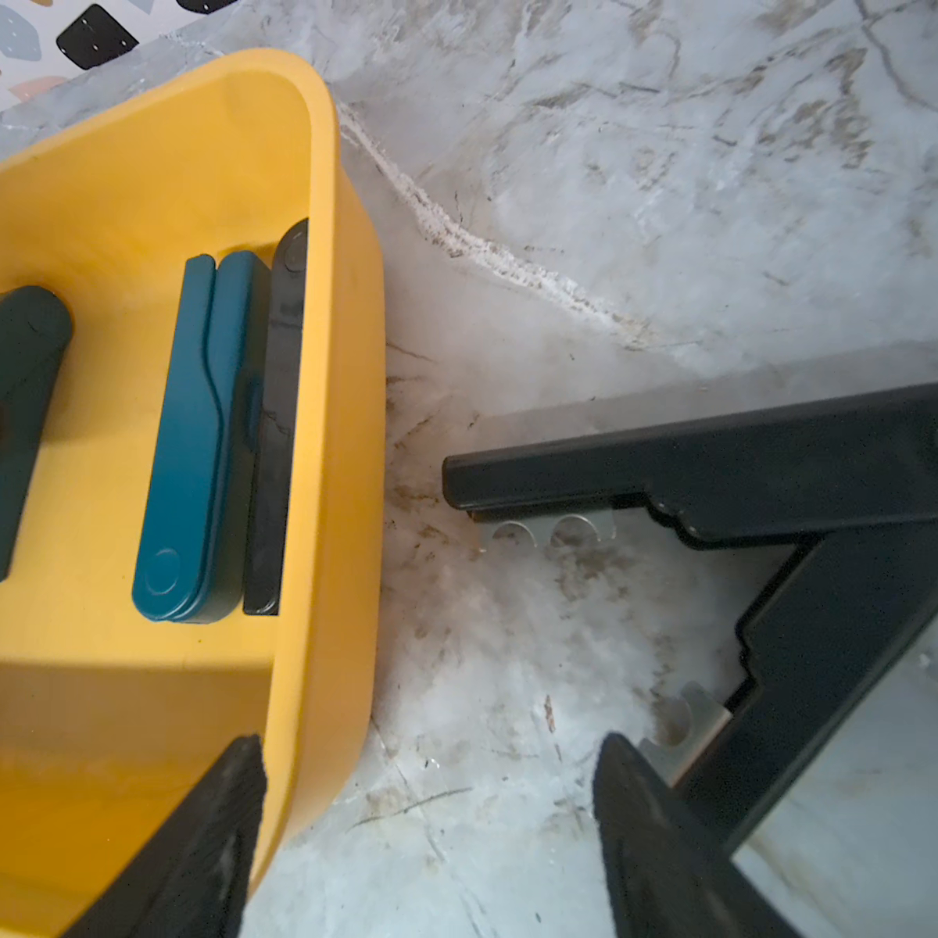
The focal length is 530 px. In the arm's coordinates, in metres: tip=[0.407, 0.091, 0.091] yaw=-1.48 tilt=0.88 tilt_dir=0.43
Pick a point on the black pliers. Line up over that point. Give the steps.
Black pliers: at (827, 455)
Spot straight below the gripper: (522, 727)
Gap right in the picture ≈ 0.083 m
Gap up in the picture ≈ 0.061 m
Picture right, in the arm's axes = (cos(yaw), sin(yaw)) = (cos(-1.48), sin(-1.48)) = (0.091, -0.996)
Picture up, in the arm's axes = (-sin(yaw), cos(yaw)) = (0.996, 0.091)
Move = gap right * picture right + gap up * picture up = 0.083 * (0.091, -0.996) + 0.061 * (0.996, 0.091) = (0.068, -0.077) m
Goal = tip + move = (0.407, 0.091) + (0.068, -0.077) = (0.475, 0.014) m
Length of the move = sqrt(0.068^2 + (-0.077)^2) = 0.103 m
Lined up to begin with (within 0.02 m)? 0.103 >= 0.02, so no
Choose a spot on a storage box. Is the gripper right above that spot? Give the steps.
Storage box: at (331, 455)
Spot straight below the gripper: (522, 727)
Gap right in the picture ≈ -0.030 m
Gap up in the picture ≈ 0.062 m
Picture right, in the arm's axes = (cos(yaw), sin(yaw)) = (cos(-1.48), sin(-1.48)) = (0.091, -0.996)
Picture up, in the arm's axes = (-sin(yaw), cos(yaw)) = (0.996, 0.091)
Move = gap right * picture right + gap up * picture up = -0.030 * (0.091, -0.996) + 0.062 * (0.996, 0.091) = (0.059, 0.036) m
Goal = tip + move = (0.407, 0.091) + (0.059, 0.036) = (0.466, 0.127) m
Length of the move = sqrt(0.059^2 + 0.036^2) = 0.069 m
Lined up (within 0.02 m)? 0.069 >= 0.02, so no
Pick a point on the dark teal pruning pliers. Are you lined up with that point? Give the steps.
Dark teal pruning pliers: at (194, 438)
Spot straight below the gripper: (522, 727)
Gap right in the picture ≈ -0.110 m
Gap up in the picture ≈ 0.089 m
Picture right, in the arm's axes = (cos(yaw), sin(yaw)) = (cos(-1.48), sin(-1.48)) = (0.091, -0.996)
Picture up, in the arm's axes = (-sin(yaw), cos(yaw)) = (0.996, 0.091)
Move = gap right * picture right + gap up * picture up = -0.110 * (0.091, -0.996) + 0.089 * (0.996, 0.091) = (0.079, 0.118) m
Goal = tip + move = (0.407, 0.091) + (0.079, 0.118) = (0.486, 0.209) m
Length of the move = sqrt(0.079^2 + 0.118^2) = 0.142 m
Lined up (within 0.02 m)? 0.142 >= 0.02, so no
